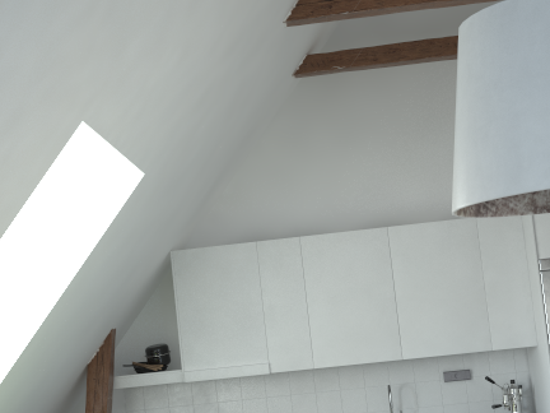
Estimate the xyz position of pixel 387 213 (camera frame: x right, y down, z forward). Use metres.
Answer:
(0.81, 0.05, 8.19)

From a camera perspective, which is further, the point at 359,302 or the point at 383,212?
the point at 383,212

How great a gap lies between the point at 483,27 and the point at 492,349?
4.90m

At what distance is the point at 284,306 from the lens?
25.3 feet

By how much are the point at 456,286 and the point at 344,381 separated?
3.62 feet

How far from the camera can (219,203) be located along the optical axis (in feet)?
27.1

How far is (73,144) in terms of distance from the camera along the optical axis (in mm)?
4834

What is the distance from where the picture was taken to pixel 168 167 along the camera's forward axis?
6.21 m

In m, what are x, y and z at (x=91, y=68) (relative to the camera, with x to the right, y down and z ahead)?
(-0.67, -0.50, 4.11)

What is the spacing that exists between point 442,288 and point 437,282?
55 millimetres

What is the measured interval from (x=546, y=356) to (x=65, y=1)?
473 cm

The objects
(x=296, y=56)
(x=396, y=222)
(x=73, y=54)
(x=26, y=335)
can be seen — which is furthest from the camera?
(x=396, y=222)

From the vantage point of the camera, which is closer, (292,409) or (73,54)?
(73,54)

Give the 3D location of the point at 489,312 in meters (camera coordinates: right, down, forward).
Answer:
(1.44, 0.72, 7.61)

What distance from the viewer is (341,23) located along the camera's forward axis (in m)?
8.37

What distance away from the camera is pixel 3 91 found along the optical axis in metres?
3.51

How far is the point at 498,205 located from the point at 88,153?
2285 mm

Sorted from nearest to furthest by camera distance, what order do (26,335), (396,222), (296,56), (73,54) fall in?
(73,54)
(26,335)
(296,56)
(396,222)

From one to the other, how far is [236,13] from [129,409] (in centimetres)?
366

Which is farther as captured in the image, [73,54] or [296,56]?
[296,56]

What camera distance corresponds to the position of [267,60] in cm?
687

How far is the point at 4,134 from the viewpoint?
3.74 metres

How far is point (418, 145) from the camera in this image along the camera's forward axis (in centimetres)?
824
